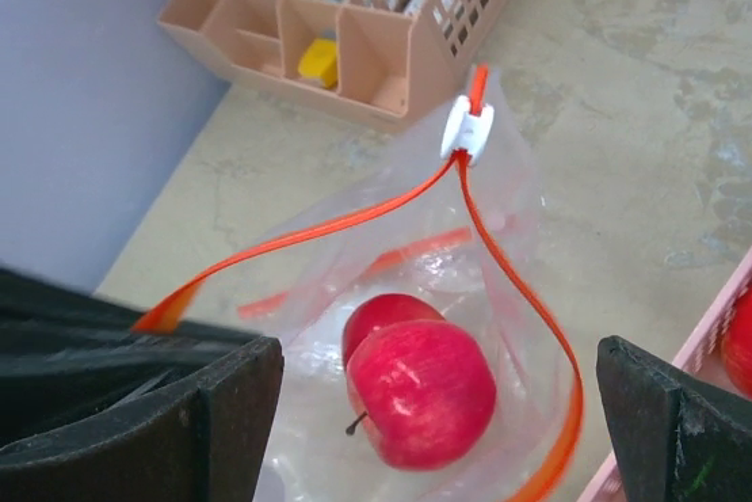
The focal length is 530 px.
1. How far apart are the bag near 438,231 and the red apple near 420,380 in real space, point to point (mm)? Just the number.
218
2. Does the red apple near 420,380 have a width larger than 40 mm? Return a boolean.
true
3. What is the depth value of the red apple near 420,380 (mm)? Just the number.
256
